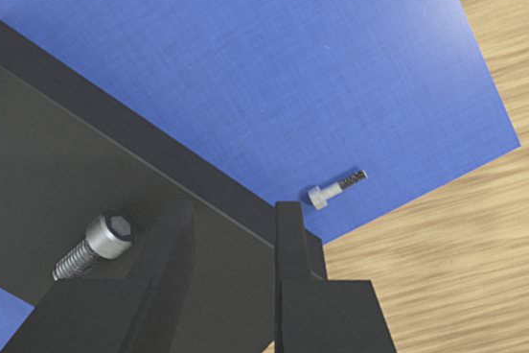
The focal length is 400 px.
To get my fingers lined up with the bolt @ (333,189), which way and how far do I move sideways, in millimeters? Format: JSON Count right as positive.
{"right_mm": 43}
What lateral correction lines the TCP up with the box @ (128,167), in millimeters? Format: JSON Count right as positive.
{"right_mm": -51}
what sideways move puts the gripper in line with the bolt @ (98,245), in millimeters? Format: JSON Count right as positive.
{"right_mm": -60}
